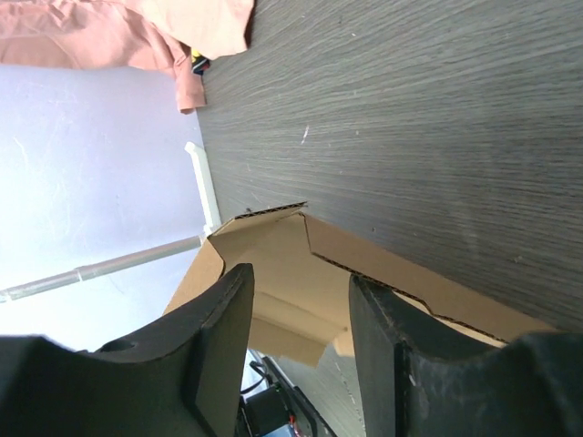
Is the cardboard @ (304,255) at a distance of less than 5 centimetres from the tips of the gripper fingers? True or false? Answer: true
